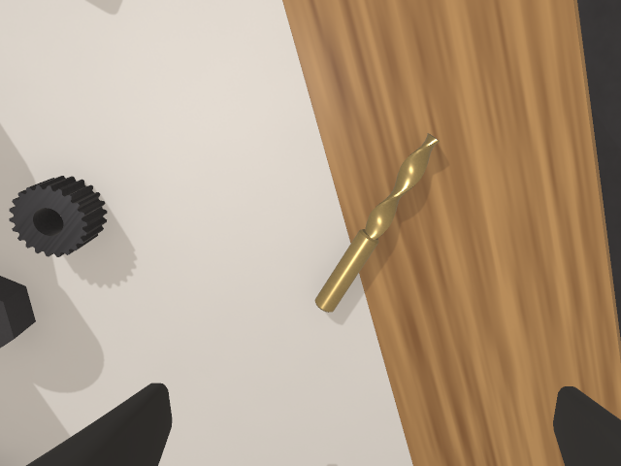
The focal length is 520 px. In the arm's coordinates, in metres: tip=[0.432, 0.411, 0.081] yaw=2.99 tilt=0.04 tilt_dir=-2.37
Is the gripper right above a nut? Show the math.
Nut: at (4, 309)
Where the gripper would land: (362, 298)
Error right in the picture ≈ -0.127 m
Error up in the picture ≈ 0.002 m
Picture right, in the arm's axes = (cos(yaw), sin(yaw)) = (cos(2.99), sin(2.99)) = (-0.989, 0.151)
Picture up, in the arm's axes = (-sin(yaw), cos(yaw)) = (-0.151, -0.989)
Move = error right × picture right + error up × picture up = -0.127 × (-0.989, 0.151) + 0.002 × (-0.151, -0.989) = (0.125, -0.021) m
New position = tip + move = (0.432, 0.411) + (0.125, -0.021) = (0.557, 0.390) m
Distance to move = √(0.125² + (-0.021)²) = 0.127 m
Lined up (within 0.02 m)? 0.127 ≥ 0.02, so no
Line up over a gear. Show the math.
Gear: at (49, 223)
Where the gripper would land: (362, 298)
Error right in the picture ≈ -0.109 m
Error up in the picture ≈ 0.032 m
Picture right, in the arm's axes = (cos(yaw), sin(yaw)) = (cos(2.99), sin(2.99)) = (-0.989, 0.151)
Picture up, in the arm's axes = (-sin(yaw), cos(yaw)) = (-0.151, -0.989)
Move = error right × picture right + error up × picture up = -0.109 × (-0.989, 0.151) + 0.032 × (-0.151, -0.989) = (0.103, -0.048) m
New position = tip + move = (0.432, 0.411) + (0.103, -0.048) = (0.535, 0.363) m
Distance to move = √(0.103² + (-0.048)²) = 0.114 m
Already lined up (within 0.02 m)? 0.114 ≥ 0.02, so no
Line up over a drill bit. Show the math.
Drill bit: at (374, 228)
Where the gripper would land: (362, 298)
Error right in the picture ≈ 0.003 m
Error up in the picture ≈ 0.031 m
Picture right, in the arm's axes = (cos(yaw), sin(yaw)) = (cos(2.99), sin(2.99)) = (-0.989, 0.151)
Picture up, in the arm's axes = (-sin(yaw), cos(yaw)) = (-0.151, -0.989)
Move = error right × picture right + error up × picture up = 0.003 × (-0.989, 0.151) + 0.031 × (-0.151, -0.989) = (-0.008, -0.030) m
New position = tip + move = (0.432, 0.411) + (-0.008, -0.030) = (0.424, 0.381) m
Distance to move = √((-0.008)² + (-0.030)²) = 0.031 m
Already lined up (within 0.02 m)? 0.031 ≥ 0.02, so no
